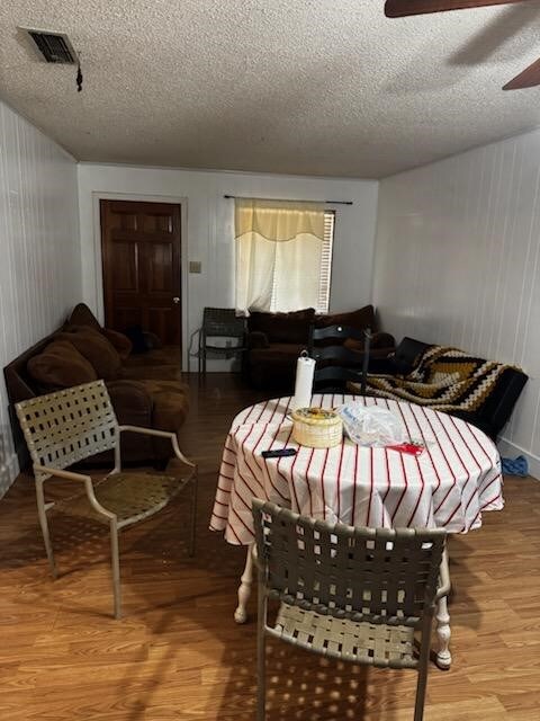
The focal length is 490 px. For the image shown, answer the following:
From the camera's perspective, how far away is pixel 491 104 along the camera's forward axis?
286 cm

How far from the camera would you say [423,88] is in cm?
263

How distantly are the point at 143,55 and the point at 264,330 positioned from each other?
347 centimetres

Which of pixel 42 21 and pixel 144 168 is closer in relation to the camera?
pixel 42 21

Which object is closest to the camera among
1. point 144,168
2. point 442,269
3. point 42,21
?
point 42,21

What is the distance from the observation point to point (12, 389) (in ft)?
9.46

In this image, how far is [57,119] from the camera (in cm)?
348

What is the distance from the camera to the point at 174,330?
579 cm

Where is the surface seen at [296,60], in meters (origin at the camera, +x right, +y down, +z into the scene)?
(0.13, -1.42, 2.31)

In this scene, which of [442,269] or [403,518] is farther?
[442,269]

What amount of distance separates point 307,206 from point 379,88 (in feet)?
9.95

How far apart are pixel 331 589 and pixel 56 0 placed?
7.38 feet

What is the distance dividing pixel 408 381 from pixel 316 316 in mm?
1861

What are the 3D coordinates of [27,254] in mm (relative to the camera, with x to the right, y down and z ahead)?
(-1727, -757, 3461)

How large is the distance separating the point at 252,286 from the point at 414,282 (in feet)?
6.06

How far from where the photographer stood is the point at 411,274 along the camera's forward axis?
5.07 metres

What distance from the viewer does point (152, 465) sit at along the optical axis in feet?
10.8

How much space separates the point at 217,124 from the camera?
11.3ft

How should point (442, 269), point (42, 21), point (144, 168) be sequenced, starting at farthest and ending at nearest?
point (144, 168), point (442, 269), point (42, 21)

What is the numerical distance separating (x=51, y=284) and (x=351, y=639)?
147 inches

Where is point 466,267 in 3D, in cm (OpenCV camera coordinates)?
(165, -78, 409)

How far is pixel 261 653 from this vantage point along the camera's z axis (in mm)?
1348

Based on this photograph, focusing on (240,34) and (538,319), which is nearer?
(240,34)
